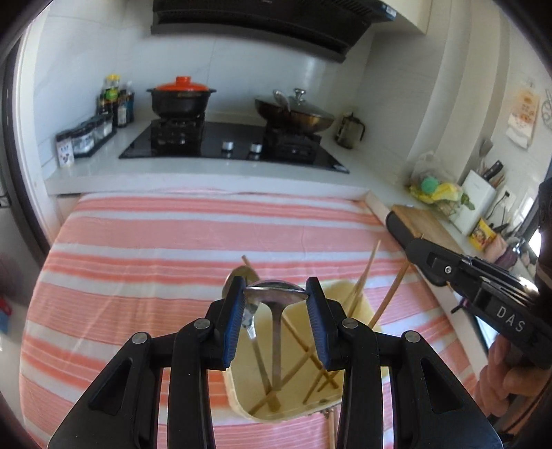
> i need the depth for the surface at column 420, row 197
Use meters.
The camera is separated from the surface at column 420, row 197 by 0.704 m.
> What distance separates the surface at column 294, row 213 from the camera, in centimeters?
From where the picture was taken, the surface at column 294, row 213 is about 53.6 cm away.
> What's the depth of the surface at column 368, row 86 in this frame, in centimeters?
From the viewpoint of this photo, the surface at column 368, row 86 is 85.4 cm away.
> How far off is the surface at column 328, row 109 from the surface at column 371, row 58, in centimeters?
The Euclidean distance from the surface at column 371, row 58 to the surface at column 328, row 109 measures 41.1 cm.
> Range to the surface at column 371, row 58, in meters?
The camera sees the surface at column 371, row 58 at a depth of 0.785 m.
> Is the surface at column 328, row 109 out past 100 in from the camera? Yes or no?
No.
